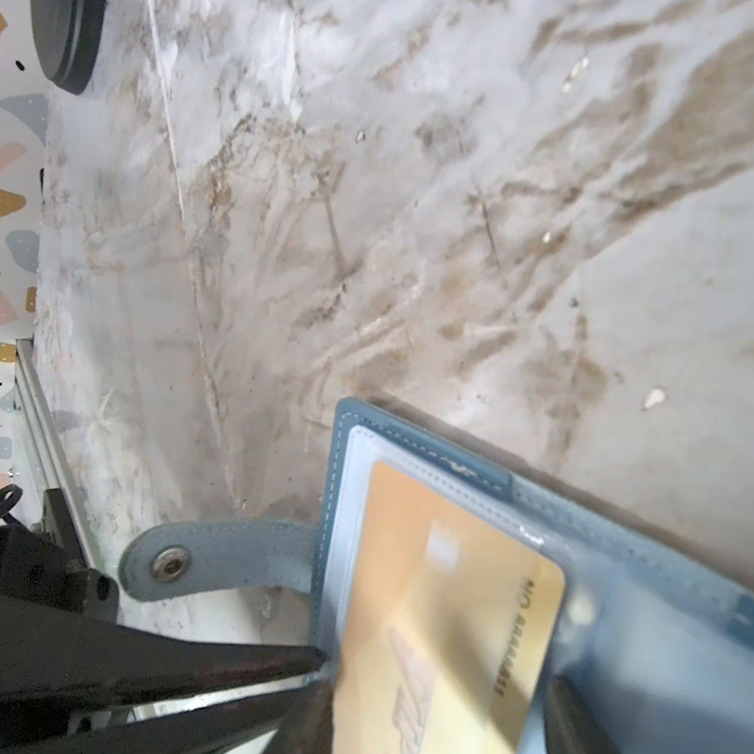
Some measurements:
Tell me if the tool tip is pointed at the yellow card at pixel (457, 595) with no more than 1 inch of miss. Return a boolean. true
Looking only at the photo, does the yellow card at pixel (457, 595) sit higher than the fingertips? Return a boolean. true
